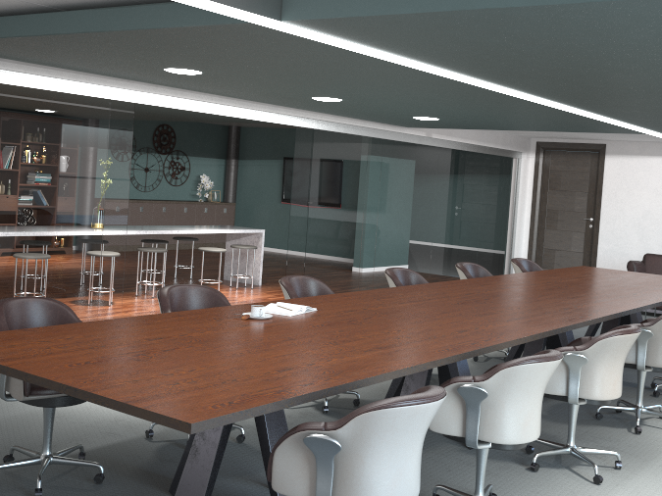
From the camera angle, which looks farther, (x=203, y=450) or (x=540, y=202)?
(x=540, y=202)

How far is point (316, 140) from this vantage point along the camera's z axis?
8.72 metres

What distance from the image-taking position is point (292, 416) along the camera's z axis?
5122 millimetres

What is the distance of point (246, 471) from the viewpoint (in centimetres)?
413

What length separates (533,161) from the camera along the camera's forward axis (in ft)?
41.6

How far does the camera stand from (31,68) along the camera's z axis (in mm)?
5955

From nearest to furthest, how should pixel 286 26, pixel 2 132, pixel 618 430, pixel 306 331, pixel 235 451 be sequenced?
1. pixel 286 26
2. pixel 306 331
3. pixel 235 451
4. pixel 618 430
5. pixel 2 132

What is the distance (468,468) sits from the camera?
439cm

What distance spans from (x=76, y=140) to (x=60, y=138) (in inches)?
5.7

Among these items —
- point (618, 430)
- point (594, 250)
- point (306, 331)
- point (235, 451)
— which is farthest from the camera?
point (594, 250)

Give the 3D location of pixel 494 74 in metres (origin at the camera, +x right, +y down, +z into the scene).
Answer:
(0.90, -0.96, 4.73)

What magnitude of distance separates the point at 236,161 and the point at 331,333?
12371 mm

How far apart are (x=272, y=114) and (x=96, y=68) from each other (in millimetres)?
2433

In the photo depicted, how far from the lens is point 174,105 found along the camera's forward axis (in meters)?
7.12

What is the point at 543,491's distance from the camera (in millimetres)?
4124

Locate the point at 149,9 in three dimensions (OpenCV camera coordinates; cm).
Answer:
(-85, -112, 404)

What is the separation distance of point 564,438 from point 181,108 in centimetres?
405

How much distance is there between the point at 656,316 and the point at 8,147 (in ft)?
25.7

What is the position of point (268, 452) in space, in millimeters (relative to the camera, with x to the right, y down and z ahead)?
(-245, 800, 3455)

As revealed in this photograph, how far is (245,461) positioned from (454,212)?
7368 mm

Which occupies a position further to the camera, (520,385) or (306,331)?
(306,331)

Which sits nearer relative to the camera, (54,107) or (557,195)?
(54,107)

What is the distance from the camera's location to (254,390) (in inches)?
110
